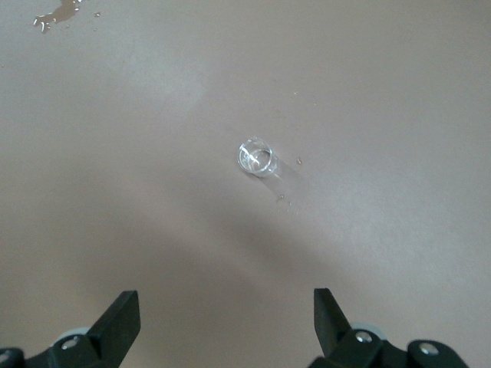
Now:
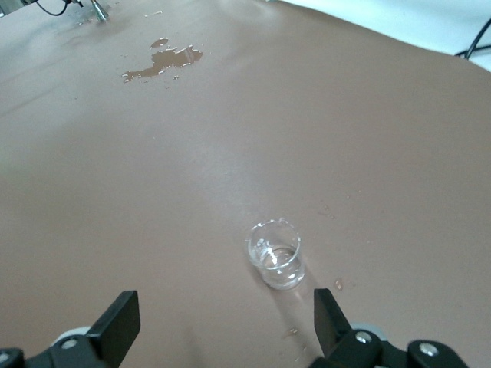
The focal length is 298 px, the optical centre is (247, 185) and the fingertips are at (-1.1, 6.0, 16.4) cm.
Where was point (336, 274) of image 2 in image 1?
[296, 154]
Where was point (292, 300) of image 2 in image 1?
[275, 180]
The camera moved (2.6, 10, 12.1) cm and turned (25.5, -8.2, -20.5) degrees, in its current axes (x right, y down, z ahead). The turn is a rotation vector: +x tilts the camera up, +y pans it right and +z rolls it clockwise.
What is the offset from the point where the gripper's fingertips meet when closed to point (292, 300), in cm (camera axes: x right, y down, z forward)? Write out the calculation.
Same point in image 1: (275, 180)
Lens distortion: small
With the camera's turn undone = (275, 180) rotated by (-25.5, 8.2, 20.5) degrees = (298, 340)
Disparity in y = 340 - 300 = 40 px
Pixels from centre = 340 - 185 = 155 px
Depth = (focal length × move down - pixels from centre × move ahead) / disparity = (298 × 10 - 155 × 12.1) / 40 = (2980 - 1875.5) / 40 = 1104.5 / 40 = 27.6 cm
Right of the camera ≈ 4.2 cm
Down from the camera ≈ 10.8 cm
From the fingertips = (right, down, depth) - fingertips = (4.2, 10.8, 27.6) - (-1.1, 6.0, 16.4) = (5.3, 4.8, 11.2) cm
Is that point where the fingertips would close? no
